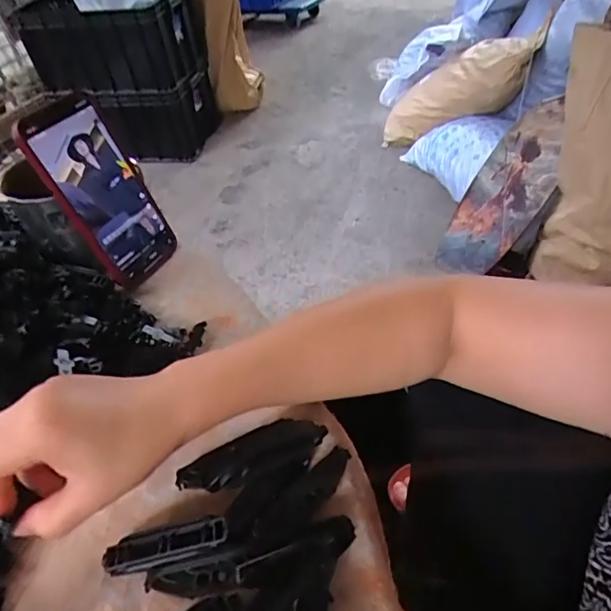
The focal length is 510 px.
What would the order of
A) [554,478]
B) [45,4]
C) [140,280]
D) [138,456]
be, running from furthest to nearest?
[45,4] → [554,478] → [140,280] → [138,456]

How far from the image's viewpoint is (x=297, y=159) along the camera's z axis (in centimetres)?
163.4

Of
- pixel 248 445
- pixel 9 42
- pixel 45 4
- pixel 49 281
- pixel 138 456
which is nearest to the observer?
pixel 138 456

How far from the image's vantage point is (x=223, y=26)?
116.4 cm

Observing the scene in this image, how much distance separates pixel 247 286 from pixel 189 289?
971mm

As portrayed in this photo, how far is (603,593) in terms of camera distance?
305mm

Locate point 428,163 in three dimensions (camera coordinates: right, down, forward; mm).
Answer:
(432, -500, 1792)

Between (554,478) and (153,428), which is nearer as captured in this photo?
(153,428)

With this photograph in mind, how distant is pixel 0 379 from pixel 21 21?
53.75 inches

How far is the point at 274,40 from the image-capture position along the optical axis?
170.2cm

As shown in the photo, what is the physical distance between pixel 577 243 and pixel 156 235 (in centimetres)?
132.5

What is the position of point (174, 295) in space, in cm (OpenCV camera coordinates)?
(-11.7, -0.9, 45.6)

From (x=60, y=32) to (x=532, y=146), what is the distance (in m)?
1.46

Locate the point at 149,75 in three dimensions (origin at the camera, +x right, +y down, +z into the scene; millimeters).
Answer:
(-393, -581, 1286)

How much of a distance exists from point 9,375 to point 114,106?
4.732 ft

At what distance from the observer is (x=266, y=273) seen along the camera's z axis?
1.44 metres

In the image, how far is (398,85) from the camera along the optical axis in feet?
6.29

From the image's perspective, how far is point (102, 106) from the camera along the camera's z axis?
1.60 metres

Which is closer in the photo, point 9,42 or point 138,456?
point 138,456

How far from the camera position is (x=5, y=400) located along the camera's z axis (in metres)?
0.33

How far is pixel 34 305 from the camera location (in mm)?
392

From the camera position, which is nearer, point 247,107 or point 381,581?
point 381,581

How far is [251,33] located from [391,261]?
35.55 inches
